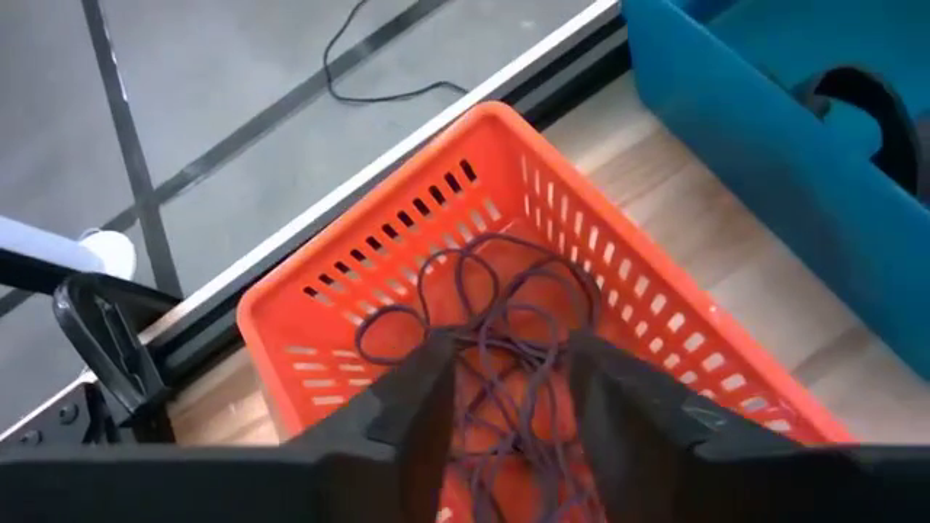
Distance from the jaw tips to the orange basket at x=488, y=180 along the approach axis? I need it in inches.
It's 3.0 inches.
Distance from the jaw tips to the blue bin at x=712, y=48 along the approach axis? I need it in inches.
It's 1.9 inches.
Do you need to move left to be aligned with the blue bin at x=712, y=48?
nope
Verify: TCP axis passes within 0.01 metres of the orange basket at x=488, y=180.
nope
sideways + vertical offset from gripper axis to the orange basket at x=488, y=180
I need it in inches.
Move the gripper 0.1 inches to the left and 1.0 inches up.
